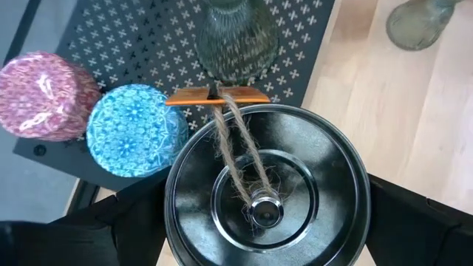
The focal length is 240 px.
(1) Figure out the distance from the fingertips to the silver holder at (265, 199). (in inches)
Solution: 1.1 in.
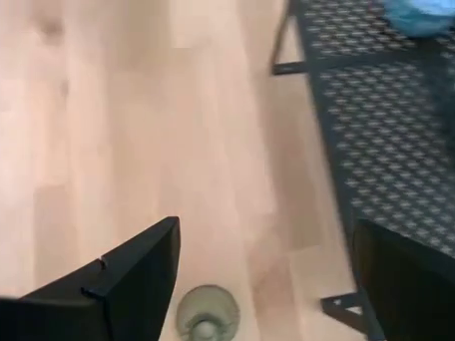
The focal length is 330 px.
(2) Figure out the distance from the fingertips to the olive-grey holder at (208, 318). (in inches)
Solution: 10.1 in.
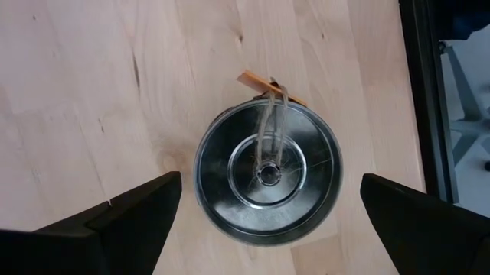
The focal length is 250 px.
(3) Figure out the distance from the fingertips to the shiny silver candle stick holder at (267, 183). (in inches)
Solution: 0.7 in.
